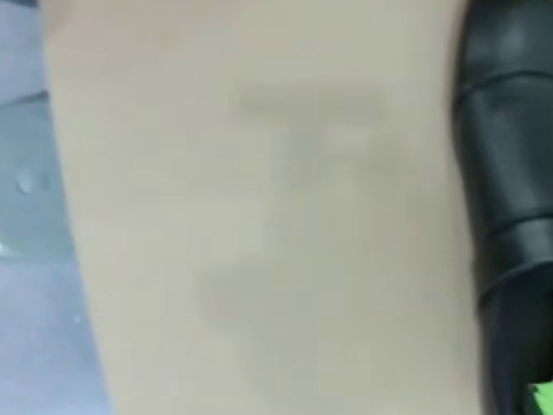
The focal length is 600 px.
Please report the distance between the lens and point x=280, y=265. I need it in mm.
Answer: Roughly 364 millimetres
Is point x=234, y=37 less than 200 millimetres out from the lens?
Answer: No
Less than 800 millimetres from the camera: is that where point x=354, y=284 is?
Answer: Yes
